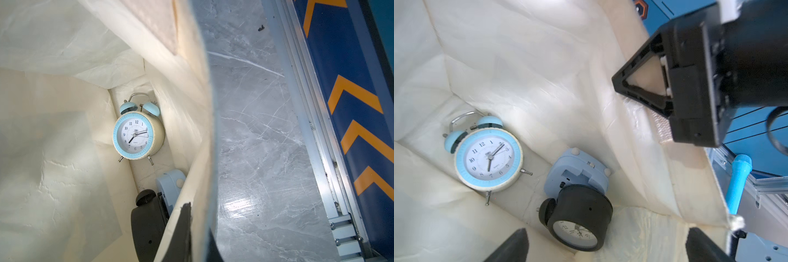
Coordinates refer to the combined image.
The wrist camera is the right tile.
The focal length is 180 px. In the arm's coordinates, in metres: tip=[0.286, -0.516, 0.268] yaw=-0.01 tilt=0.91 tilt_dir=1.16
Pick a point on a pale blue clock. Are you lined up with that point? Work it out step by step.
Pale blue clock: at (576, 171)
Going straight down, the gripper lands at: (549, 218)
Offset right in the picture ~ 0.029 m
Offset up in the picture ~ 0.058 m
Picture right, in the arm's axes = (cos(yaw), sin(yaw)) = (cos(-0.01), sin(-0.01)) = (1.000, -0.010)
Picture up, in the arm's axes = (-sin(yaw), cos(yaw)) = (0.010, 1.000)
Move = offset right * picture right + offset up * picture up = 0.029 * (1.000, -0.010) + 0.058 * (0.010, 1.000) = (0.030, 0.058) m
New position = tip + move = (0.286, -0.516) + (0.030, 0.058) = (0.316, -0.458) m
Distance to move = sqrt(0.030**2 + 0.058**2) = 0.065 m
Lined up (within 0.02 m)? 0.065 >= 0.02, so no
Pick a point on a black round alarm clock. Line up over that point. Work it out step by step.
Black round alarm clock: at (580, 223)
Going straight down, the gripper lands at: (549, 218)
Offset right in the picture ~ 0.032 m
Offset up in the picture ~ -0.005 m
Picture right, in the arm's axes = (cos(yaw), sin(yaw)) = (cos(-0.01), sin(-0.01)) = (1.000, -0.010)
Picture up, in the arm's axes = (-sin(yaw), cos(yaw)) = (0.010, 1.000)
Move = offset right * picture right + offset up * picture up = 0.032 * (1.000, -0.010) + (-0.005) * (0.010, 1.000) = (0.032, -0.005) m
New position = tip + move = (0.286, -0.516) + (0.032, -0.005) = (0.318, -0.521) m
Distance to move = sqrt(0.032**2 + (-0.005)**2) = 0.032 m
Lined up to begin with (within 0.02 m)? 0.032 >= 0.02, so no
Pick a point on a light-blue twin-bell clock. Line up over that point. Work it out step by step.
Light-blue twin-bell clock: at (488, 158)
Going straight down, the gripper lands at: (549, 218)
Offset right in the picture ~ -0.088 m
Offset up in the picture ~ 0.075 m
Picture right, in the arm's axes = (cos(yaw), sin(yaw)) = (cos(-0.01), sin(-0.01)) = (1.000, -0.010)
Picture up, in the arm's axes = (-sin(yaw), cos(yaw)) = (0.010, 1.000)
Move = offset right * picture right + offset up * picture up = -0.088 * (1.000, -0.010) + 0.075 * (0.010, 1.000) = (-0.087, 0.076) m
New position = tip + move = (0.286, -0.516) + (-0.087, 0.076) = (0.199, -0.440) m
Distance to move = sqrt((-0.087)**2 + 0.076**2) = 0.116 m
Lined up to begin with (within 0.02 m)? 0.116 >= 0.02, so no
